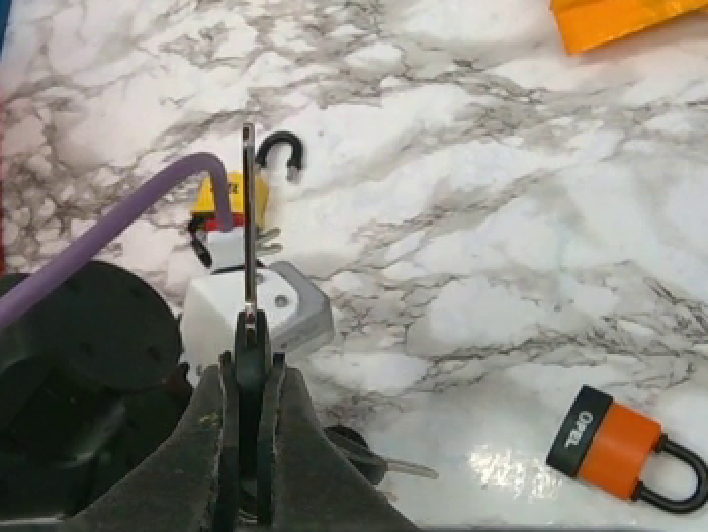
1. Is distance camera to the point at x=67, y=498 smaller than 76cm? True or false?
true
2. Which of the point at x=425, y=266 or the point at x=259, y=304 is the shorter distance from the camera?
Looking at the point at x=425, y=266 and the point at x=259, y=304, what sits nearer the lens is the point at x=259, y=304.
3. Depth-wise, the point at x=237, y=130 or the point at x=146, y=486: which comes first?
Of the point at x=237, y=130 and the point at x=146, y=486, nearest the camera position is the point at x=146, y=486.
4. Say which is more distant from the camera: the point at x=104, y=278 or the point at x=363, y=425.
From the camera's viewpoint, the farther of the point at x=104, y=278 and the point at x=363, y=425 is the point at x=363, y=425.
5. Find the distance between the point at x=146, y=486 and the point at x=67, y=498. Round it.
Between the point at x=146, y=486 and the point at x=67, y=498, the distance is 25cm.
